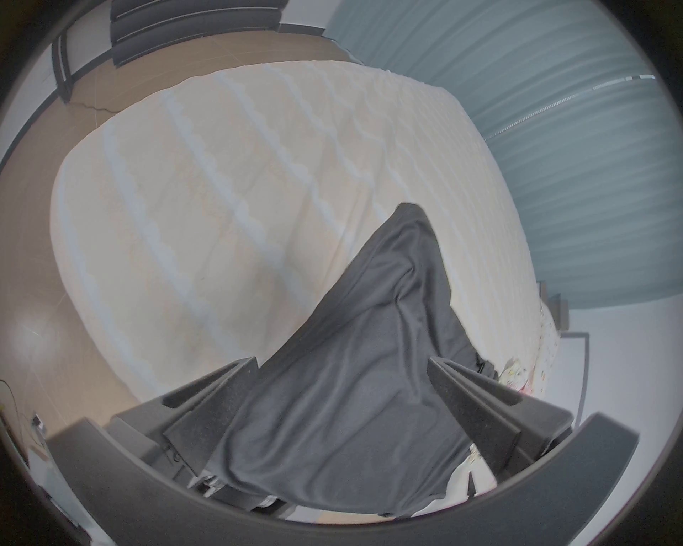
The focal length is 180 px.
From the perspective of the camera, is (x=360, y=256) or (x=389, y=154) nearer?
(x=360, y=256)

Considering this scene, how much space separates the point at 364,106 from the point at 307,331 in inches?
14.11

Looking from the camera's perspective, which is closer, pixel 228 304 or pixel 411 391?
pixel 228 304

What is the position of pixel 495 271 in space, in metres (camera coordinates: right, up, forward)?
(0.428, 0.003, 0.417)

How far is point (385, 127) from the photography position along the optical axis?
10.43 inches

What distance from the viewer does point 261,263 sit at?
15.4 cm

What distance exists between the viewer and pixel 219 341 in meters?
0.13

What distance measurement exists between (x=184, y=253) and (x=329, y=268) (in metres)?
0.13

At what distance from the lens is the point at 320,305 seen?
0.17 metres

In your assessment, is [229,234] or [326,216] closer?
[229,234]

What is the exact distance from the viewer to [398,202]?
0.813ft

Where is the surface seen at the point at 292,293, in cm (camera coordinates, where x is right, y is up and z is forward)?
(-4.3, -1.9, 16.4)

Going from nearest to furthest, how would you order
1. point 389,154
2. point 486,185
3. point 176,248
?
1. point 176,248
2. point 389,154
3. point 486,185

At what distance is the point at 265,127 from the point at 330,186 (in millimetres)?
103

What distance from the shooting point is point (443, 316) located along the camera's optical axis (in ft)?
0.77

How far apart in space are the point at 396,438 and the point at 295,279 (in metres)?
0.25

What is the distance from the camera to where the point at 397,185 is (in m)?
0.25

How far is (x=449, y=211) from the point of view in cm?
32.0

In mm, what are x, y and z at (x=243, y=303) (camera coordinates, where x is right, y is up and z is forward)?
(-81, -25, 143)

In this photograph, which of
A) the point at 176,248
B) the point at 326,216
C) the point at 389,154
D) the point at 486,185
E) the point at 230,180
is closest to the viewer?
the point at 176,248

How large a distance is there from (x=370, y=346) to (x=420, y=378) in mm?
99

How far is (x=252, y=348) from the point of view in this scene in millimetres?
141

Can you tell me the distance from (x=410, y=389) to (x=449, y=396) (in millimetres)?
180
